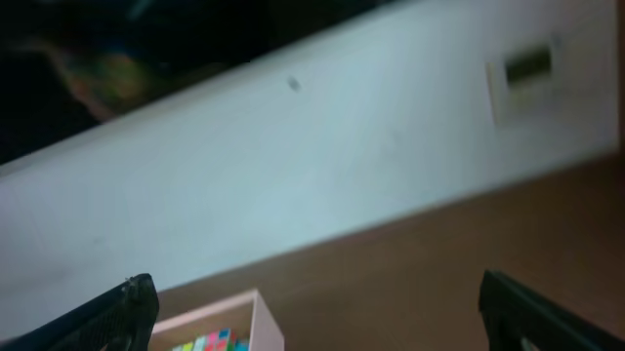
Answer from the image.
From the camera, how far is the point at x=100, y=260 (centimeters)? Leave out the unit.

71.9

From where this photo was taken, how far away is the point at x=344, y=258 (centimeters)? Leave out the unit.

60.3

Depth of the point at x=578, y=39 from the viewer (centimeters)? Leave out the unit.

54.8

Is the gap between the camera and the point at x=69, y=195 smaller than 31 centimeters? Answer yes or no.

no

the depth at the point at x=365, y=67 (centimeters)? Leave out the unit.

58.0

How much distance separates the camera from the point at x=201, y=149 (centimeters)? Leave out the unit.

63.5

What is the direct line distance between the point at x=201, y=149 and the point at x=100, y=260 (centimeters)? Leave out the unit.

37.2

